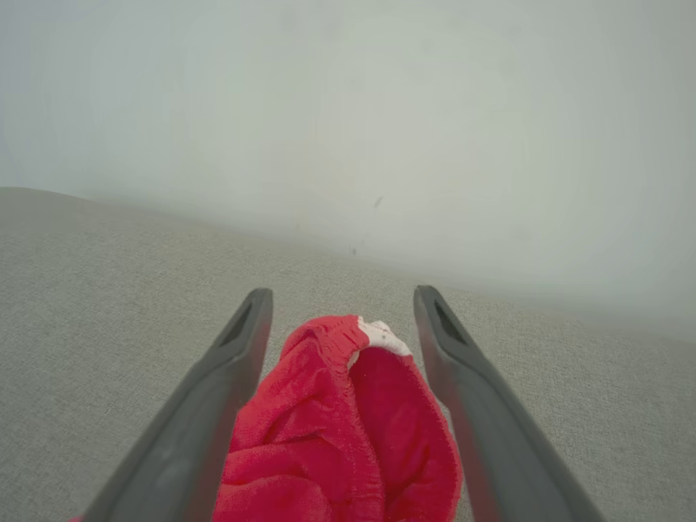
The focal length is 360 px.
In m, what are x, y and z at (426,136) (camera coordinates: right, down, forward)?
(0.089, -0.138, 0.403)

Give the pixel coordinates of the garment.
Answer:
(341, 406)

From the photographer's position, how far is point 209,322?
0.995 feet

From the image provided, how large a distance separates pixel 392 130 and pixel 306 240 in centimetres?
20.8

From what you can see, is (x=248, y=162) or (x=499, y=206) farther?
(x=248, y=162)

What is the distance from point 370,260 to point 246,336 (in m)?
0.436

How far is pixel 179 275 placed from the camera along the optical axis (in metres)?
0.360

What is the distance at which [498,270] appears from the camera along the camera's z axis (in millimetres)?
459

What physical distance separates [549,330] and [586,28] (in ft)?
0.867

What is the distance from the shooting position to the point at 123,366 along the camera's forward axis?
0.267m

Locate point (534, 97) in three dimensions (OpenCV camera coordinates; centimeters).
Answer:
(18.2, -15.9, 34.8)

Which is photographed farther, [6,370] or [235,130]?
[235,130]

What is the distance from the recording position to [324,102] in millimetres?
422

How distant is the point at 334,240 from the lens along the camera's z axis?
526 mm

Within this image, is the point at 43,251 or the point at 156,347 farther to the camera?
the point at 43,251

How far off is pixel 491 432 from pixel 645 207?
42.2 cm

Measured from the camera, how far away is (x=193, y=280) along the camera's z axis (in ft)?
1.160

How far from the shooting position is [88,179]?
638 mm
